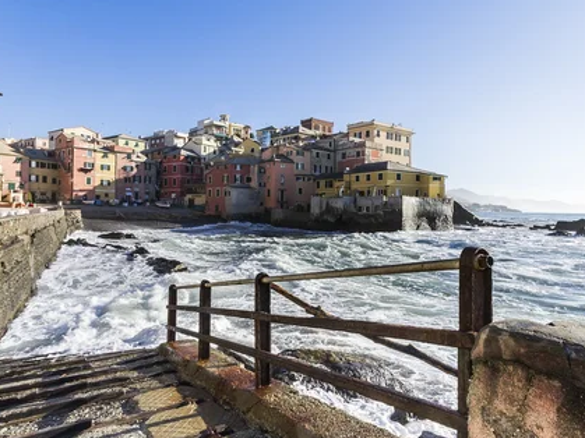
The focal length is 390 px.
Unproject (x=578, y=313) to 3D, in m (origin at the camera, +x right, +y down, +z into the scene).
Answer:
(10.87, 3.56, 15.24)

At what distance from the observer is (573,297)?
1788 cm

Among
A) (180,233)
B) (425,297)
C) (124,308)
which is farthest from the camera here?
(180,233)

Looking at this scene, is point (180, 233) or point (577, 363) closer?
point (577, 363)

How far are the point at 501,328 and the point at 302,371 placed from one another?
1.82m

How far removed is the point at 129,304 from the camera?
43.2ft

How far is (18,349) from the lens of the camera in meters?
9.27

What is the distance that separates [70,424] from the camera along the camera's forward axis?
139 inches

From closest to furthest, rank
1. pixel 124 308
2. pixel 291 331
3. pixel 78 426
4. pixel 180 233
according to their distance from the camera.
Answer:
pixel 78 426
pixel 291 331
pixel 124 308
pixel 180 233

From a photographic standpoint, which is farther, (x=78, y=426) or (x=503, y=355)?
(x=78, y=426)

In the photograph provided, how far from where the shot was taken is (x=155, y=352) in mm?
6669

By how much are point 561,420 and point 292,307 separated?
12.2 m

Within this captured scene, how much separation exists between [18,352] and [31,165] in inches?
2601

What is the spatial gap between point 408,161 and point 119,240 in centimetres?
5575

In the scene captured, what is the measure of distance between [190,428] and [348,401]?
382 cm

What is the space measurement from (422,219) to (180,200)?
145ft

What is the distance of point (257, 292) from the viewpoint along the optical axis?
12.3 ft

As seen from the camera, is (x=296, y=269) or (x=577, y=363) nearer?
(x=577, y=363)

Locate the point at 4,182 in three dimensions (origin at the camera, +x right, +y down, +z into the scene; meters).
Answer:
(-41.67, -5.40, 56.43)

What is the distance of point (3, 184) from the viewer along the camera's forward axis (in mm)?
55386

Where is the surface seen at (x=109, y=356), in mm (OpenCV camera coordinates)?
(-3218, 2411, 6972)

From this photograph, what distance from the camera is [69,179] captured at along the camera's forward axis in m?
64.6

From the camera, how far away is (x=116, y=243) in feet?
107
